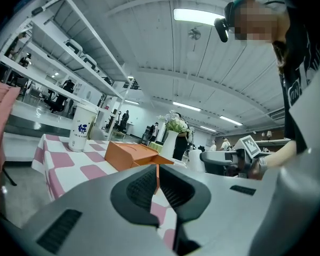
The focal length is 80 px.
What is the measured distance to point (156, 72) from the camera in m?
2.237

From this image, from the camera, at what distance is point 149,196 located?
8.1 cm

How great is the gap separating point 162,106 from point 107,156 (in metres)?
4.494

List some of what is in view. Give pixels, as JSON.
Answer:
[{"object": "box", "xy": [130, 153]}]

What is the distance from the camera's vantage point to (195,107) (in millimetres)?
3152

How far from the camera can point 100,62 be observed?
106.6 cm

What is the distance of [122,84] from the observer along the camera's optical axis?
1.954 meters

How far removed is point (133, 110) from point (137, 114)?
1.301ft

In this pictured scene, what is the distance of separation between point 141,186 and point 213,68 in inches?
101.04

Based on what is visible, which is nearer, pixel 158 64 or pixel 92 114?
pixel 92 114

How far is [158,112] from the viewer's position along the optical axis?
4578mm

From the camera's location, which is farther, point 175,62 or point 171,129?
point 175,62

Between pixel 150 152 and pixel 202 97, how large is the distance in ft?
10.999

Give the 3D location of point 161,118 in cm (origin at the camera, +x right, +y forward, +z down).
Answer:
(0.6, 62.3, -7.3)

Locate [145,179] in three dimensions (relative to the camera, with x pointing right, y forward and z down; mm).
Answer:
(-15, 78, 55)

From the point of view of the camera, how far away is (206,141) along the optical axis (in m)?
4.779

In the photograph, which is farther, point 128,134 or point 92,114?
point 128,134

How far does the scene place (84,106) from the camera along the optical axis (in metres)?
0.208
